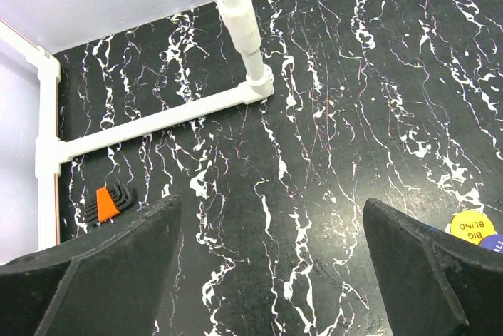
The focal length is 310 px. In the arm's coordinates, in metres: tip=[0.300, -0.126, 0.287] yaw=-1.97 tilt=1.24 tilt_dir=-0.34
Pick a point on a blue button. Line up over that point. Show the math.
Blue button: at (500, 241)
Going straight down, the gripper lands at: (305, 254)
Gap right in the image ≈ 0.232 m
Gap up in the image ≈ 0.011 m
Image right, in the arm's axes = (cos(yaw), sin(yaw)) = (cos(-1.97), sin(-1.97)) = (-0.389, -0.921)
Image up, in the arm's axes = (-sin(yaw), cos(yaw)) = (0.921, -0.389)
Move = gap right × image right + gap up × image up = 0.232 × (-0.389, -0.921) + 0.011 × (0.921, -0.389) = (-0.080, -0.218) m
Goal = tip + move = (0.300, -0.126) + (-0.080, -0.218) = (0.220, -0.344) m
Length of the move = √((-0.080)² + (-0.218)²) = 0.232 m
Lined up before the move (within 0.02 m)? 0.232 ≥ 0.02, so no
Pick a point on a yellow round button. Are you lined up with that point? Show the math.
Yellow round button: at (473, 227)
Going straight down, the gripper lands at: (305, 254)
Gap right in the image ≈ 0.207 m
Gap up in the image ≈ 0.029 m
Image right, in the arm's axes = (cos(yaw), sin(yaw)) = (cos(-1.97), sin(-1.97)) = (-0.389, -0.921)
Image up, in the arm's axes = (-sin(yaw), cos(yaw)) = (0.921, -0.389)
Move = gap right × image right + gap up × image up = 0.207 × (-0.389, -0.921) + 0.029 × (0.921, -0.389) = (-0.054, -0.202) m
Goal = tip + move = (0.300, -0.126) + (-0.054, -0.202) = (0.246, -0.328) m
Length of the move = √((-0.054)² + (-0.202)²) = 0.209 m
Lined up (within 0.02 m)? 0.209 ≥ 0.02, so no
